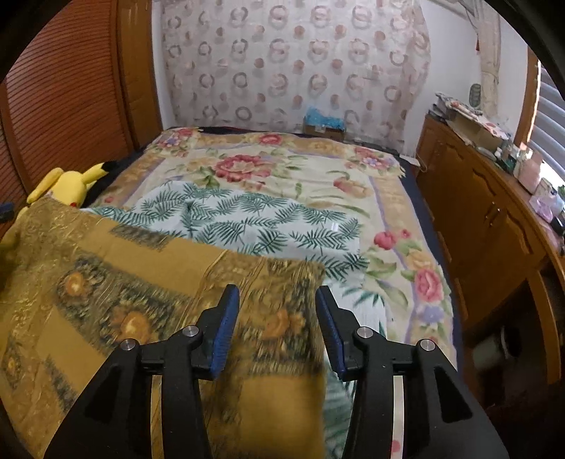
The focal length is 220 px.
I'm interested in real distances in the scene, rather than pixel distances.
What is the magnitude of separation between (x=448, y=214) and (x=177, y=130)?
177.7 centimetres

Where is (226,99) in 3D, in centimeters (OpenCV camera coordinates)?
(-42.5, -115.4, 157.2)

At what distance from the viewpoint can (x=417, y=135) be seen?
56.53 inches

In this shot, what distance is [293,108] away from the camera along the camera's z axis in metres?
1.56

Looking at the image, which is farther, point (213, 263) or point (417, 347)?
point (213, 263)

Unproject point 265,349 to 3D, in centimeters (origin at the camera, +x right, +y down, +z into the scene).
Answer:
(-0.8, 7.8, 13.3)

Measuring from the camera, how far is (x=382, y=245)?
58.8 centimetres

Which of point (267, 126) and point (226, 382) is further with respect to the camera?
point (267, 126)

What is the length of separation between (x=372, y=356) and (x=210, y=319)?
6.7 cm

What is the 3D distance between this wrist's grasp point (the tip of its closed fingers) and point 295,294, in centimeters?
3.5

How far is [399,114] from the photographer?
1342 millimetres

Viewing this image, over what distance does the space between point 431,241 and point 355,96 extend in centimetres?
133.2

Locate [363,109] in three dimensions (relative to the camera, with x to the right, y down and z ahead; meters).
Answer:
(0.685, -0.979, 1.416)

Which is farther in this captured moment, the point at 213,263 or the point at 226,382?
the point at 213,263

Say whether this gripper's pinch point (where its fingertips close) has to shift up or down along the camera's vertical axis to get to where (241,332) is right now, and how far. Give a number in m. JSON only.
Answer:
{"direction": "down", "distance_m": 0.034}

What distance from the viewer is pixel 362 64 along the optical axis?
46.10 inches

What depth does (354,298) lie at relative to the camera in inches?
7.40

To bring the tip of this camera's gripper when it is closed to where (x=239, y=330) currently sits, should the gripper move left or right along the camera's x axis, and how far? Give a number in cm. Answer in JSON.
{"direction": "left", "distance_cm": 2.8}

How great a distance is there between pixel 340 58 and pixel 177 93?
4.751 feet

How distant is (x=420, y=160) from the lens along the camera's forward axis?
1494 millimetres

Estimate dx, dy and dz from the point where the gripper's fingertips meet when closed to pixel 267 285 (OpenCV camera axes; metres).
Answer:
(-0.009, 0.004, 0.042)

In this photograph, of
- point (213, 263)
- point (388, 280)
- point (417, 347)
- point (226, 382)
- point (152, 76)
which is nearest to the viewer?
point (417, 347)

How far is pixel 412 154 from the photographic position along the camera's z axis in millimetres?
1563

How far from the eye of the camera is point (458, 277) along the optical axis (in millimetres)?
890

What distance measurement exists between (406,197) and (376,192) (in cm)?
14.3

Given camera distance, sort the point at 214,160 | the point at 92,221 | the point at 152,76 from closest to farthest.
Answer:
1. the point at 92,221
2. the point at 214,160
3. the point at 152,76

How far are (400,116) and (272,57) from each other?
1117 millimetres
